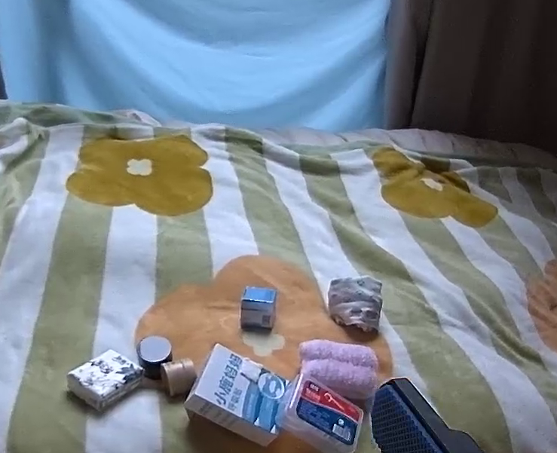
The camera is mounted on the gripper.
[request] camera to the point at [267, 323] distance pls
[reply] 51.5 cm, roughly.
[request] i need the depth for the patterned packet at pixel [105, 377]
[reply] It's roughly 39.3 cm from the lens.
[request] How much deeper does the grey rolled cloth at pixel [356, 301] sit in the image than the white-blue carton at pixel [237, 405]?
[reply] My estimate is 14.3 cm.
